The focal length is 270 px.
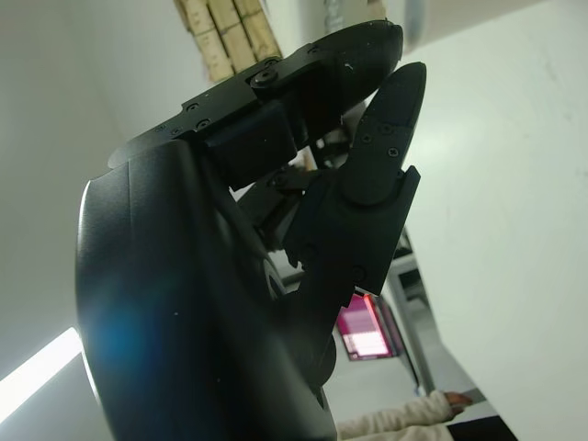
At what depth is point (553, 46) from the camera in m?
0.148

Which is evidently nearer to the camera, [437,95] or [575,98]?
[575,98]

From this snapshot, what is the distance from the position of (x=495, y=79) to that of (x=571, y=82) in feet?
0.186

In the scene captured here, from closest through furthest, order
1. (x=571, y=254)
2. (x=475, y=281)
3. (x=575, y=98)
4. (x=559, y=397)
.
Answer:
1. (x=575, y=98)
2. (x=571, y=254)
3. (x=559, y=397)
4. (x=475, y=281)

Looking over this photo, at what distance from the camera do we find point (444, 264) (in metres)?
0.412

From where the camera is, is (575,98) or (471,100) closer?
(575,98)

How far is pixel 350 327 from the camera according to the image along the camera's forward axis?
941 mm

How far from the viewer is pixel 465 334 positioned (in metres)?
0.435

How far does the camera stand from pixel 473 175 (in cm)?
26.8

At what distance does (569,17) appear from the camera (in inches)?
5.25

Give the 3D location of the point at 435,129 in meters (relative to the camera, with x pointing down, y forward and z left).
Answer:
(-0.093, 0.299, -0.163)

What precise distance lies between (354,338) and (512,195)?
840 mm

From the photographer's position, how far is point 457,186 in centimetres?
30.2

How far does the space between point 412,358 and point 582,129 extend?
0.763 meters

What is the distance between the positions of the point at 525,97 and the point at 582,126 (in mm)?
41

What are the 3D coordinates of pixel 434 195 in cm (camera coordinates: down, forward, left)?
(-2.4, 36.1, -19.6)

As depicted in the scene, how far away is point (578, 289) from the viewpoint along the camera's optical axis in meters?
0.197

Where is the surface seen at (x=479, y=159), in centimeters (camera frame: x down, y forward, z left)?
(-5.0, 25.2, -17.9)

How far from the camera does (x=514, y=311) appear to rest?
287mm

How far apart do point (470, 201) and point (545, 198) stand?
92 mm

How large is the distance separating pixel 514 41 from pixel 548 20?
27 millimetres

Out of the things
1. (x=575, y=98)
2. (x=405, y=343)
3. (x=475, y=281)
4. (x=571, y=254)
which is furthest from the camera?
(x=405, y=343)

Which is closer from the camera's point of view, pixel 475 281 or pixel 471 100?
pixel 471 100
